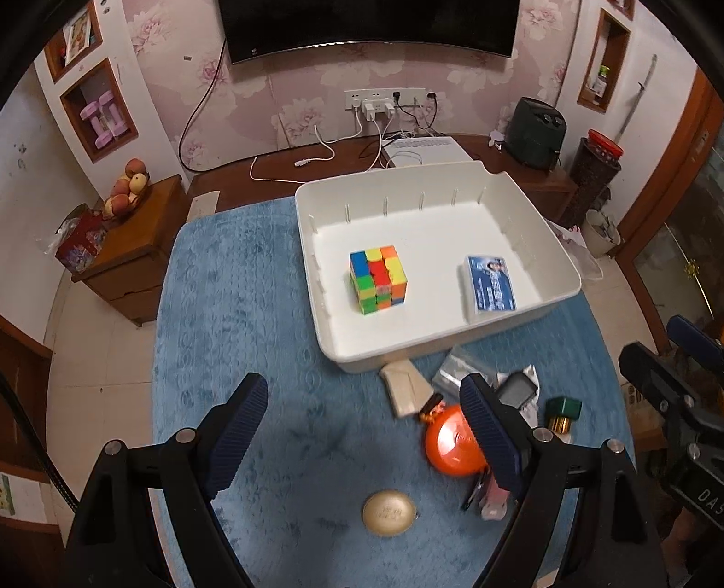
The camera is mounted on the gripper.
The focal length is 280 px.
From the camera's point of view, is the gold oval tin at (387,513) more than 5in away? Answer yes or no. Yes.
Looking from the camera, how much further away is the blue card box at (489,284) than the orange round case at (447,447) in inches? 3.6in.
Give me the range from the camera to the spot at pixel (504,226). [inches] 15.7in.
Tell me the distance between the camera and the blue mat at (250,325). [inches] 13.5in.
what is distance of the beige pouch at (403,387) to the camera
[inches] 10.9in.
